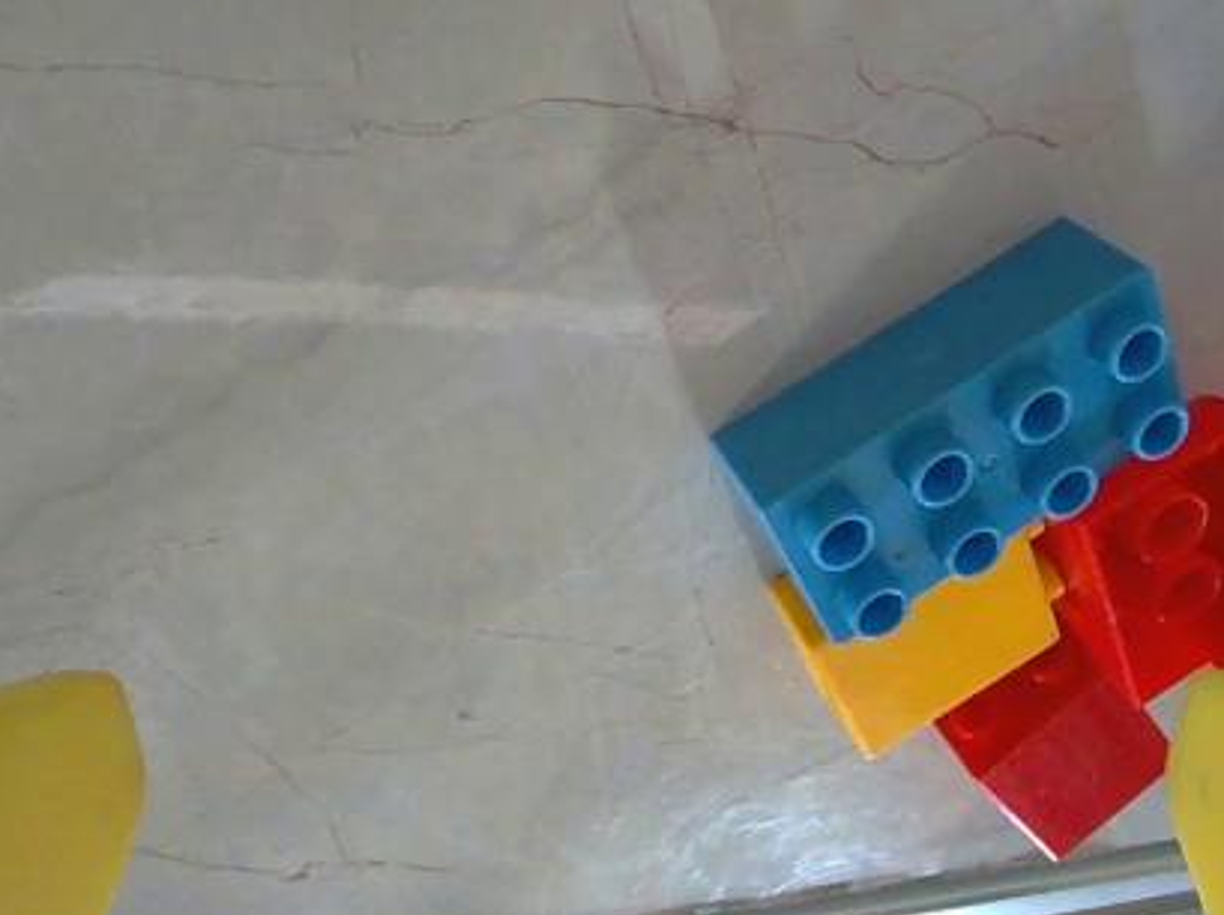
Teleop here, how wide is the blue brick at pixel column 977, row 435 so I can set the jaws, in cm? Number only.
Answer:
3.6
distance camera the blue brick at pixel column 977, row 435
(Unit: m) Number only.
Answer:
0.162
